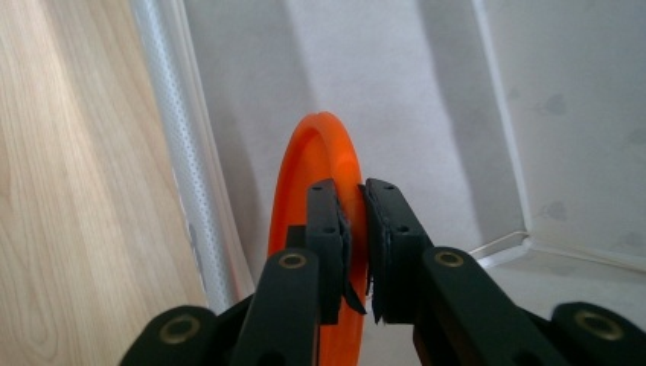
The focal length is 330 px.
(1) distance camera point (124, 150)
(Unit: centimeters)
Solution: About 25.2 centimeters
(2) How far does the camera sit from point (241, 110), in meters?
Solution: About 0.272 meters
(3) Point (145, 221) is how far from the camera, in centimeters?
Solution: About 25.5 centimeters
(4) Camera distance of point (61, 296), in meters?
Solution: About 0.243 meters
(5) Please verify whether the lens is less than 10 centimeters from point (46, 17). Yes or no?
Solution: No
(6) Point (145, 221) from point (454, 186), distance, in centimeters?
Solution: About 26.8 centimeters
